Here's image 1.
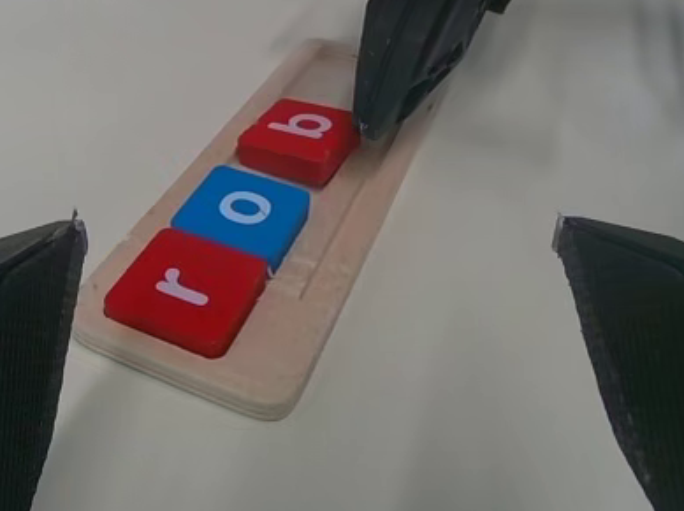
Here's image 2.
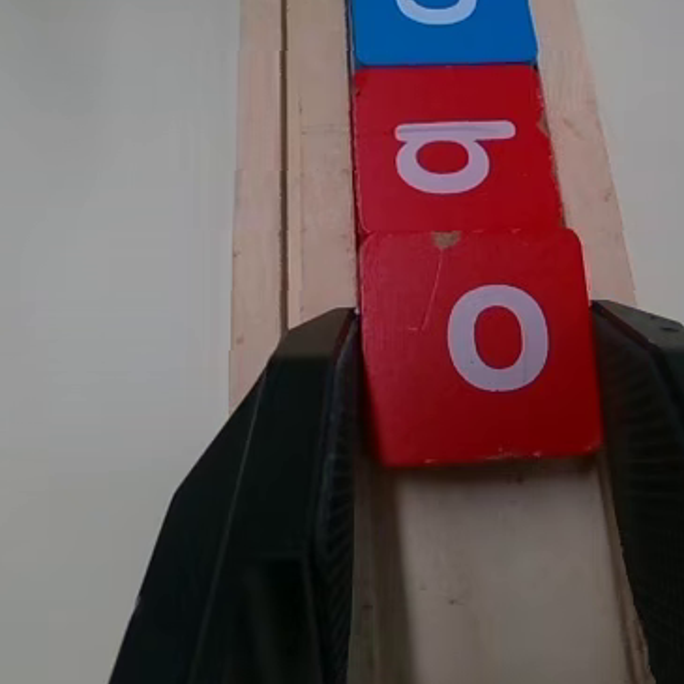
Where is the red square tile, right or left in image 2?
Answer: right
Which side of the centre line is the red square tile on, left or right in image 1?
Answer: left
